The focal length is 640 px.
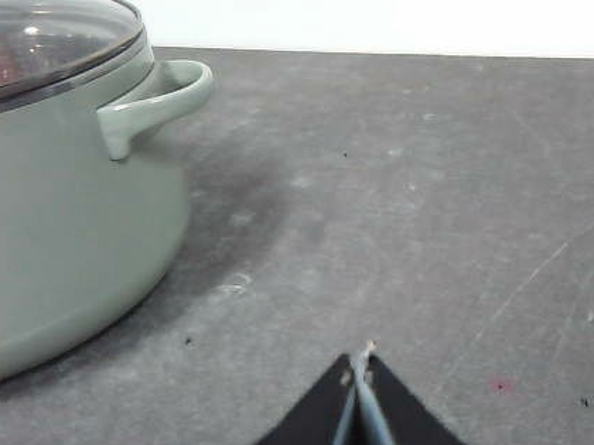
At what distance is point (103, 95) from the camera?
0.293 meters

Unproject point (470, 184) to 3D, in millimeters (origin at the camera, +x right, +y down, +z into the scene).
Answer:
(127, -28, 458)

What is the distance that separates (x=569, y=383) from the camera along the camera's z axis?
0.926 ft

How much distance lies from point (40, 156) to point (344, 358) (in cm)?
19.0

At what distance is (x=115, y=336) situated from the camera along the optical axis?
343 millimetres

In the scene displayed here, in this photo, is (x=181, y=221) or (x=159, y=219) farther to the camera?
(x=181, y=221)

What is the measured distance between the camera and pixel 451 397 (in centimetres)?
28.3

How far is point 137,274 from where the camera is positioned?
0.326 metres

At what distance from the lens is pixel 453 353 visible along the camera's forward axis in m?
0.307

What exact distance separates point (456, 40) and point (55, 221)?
0.572 m

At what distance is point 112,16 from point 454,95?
351mm

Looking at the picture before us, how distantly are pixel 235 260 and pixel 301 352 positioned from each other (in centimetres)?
9.8

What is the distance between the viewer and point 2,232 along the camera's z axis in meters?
0.270

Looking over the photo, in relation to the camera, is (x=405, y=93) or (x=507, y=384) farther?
(x=405, y=93)

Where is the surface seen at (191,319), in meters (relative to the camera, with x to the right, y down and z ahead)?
(-0.057, 0.053, 0.350)

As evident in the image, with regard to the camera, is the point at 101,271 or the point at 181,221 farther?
the point at 181,221

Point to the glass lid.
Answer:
(0, 44)

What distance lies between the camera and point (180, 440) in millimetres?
278
